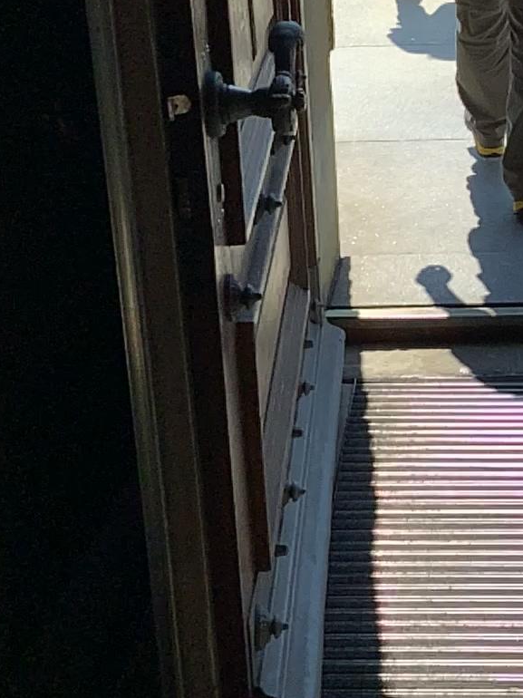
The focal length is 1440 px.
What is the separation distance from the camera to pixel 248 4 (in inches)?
70.6

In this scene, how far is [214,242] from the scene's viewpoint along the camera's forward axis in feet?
5.92

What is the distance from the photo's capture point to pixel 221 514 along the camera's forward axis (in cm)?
191

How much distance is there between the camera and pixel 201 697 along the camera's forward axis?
77.2 inches

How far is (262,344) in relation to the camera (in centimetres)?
200
